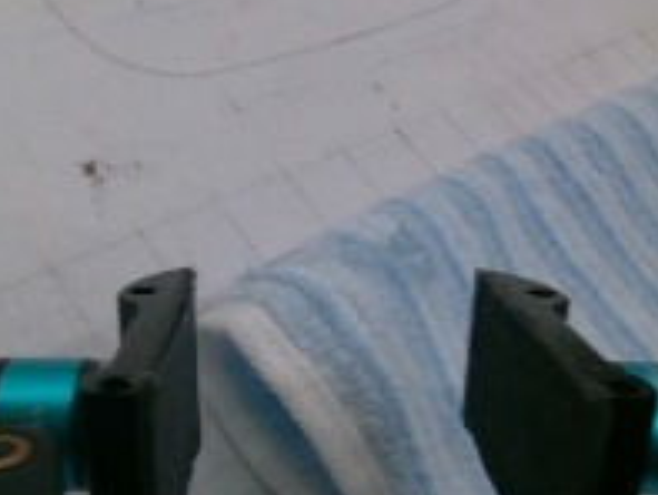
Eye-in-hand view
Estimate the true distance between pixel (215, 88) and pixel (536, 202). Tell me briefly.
Straight line: 83 millimetres.
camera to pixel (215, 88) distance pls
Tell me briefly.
176 millimetres, roughly.
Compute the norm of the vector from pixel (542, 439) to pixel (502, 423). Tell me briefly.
Close to 11 millimetres.
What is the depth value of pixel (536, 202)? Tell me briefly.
Depth: 184 millimetres.
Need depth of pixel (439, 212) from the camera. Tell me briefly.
Maybe 166 millimetres.
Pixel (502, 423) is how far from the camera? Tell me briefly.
Somewhere near 93 millimetres.
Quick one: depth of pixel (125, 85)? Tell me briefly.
Estimated at 166 millimetres.
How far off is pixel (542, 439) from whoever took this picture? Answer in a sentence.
It's about 83 millimetres away.
